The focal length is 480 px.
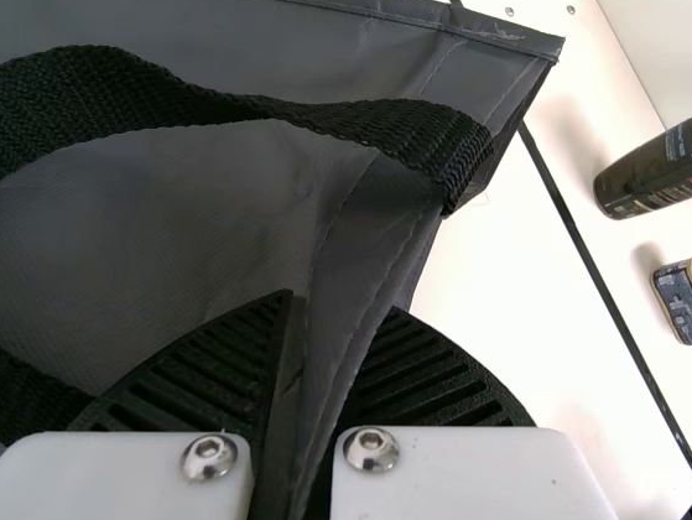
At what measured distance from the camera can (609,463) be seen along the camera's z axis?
444 mm

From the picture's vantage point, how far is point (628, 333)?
512 mm

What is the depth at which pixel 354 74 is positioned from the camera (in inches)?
9.92

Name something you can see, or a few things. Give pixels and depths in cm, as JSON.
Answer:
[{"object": "SPAM tin", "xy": [690, 301], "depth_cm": 52.4}, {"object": "bottle", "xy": [664, 170], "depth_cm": 48.1}]

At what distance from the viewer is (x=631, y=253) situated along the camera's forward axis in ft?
1.827

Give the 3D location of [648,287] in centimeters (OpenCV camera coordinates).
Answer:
(35.1, 3.2, 55.1)

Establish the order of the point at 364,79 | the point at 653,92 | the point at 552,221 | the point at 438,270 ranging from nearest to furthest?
1. the point at 364,79
2. the point at 438,270
3. the point at 552,221
4. the point at 653,92

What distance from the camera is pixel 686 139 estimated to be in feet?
1.518

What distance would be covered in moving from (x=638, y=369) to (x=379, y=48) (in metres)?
0.445

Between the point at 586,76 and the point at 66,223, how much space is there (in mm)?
653

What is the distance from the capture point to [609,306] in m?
0.512

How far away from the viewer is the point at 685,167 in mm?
464

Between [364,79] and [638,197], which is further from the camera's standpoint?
[638,197]

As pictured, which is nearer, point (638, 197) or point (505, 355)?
point (505, 355)

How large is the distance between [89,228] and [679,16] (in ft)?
2.533

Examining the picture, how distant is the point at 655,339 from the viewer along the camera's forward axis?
20.82 inches

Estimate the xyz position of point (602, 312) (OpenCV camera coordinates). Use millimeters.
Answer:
(270, 55, 502)

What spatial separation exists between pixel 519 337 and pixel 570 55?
1.351ft
